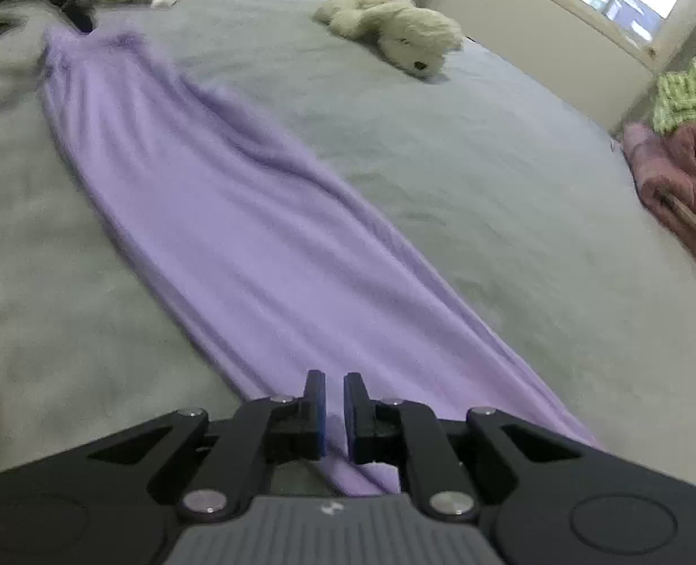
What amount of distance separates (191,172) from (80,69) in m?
0.172

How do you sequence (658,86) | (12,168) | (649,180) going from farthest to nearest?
(658,86) → (649,180) → (12,168)

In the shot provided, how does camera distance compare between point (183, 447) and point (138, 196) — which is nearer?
point (183, 447)

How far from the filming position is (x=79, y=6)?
210mm

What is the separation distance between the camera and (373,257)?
234 millimetres

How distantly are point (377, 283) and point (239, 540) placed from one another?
0.600 ft

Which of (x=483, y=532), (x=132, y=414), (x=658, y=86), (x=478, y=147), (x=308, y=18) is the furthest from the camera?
(x=658, y=86)

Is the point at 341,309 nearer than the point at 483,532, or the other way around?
the point at 483,532

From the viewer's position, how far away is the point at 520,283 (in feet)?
0.985

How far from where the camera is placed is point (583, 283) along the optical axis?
350 millimetres

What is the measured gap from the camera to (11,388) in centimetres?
12.2

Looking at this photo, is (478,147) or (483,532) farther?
(478,147)

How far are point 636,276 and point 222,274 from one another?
48.5 cm

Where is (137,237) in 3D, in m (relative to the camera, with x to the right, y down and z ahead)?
(-0.104, -0.022, 0.188)

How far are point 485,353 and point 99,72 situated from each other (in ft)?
1.171

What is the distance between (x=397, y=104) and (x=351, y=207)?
27.8 centimetres

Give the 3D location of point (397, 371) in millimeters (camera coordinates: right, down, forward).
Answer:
(23, 42, 195)

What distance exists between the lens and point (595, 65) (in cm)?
186.3

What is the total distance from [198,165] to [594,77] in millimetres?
2508

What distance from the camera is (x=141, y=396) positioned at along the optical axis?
14.6cm

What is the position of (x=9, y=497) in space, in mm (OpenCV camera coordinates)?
(-54, 35, 44)

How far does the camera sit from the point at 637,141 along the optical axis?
951 millimetres

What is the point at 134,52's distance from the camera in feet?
1.021
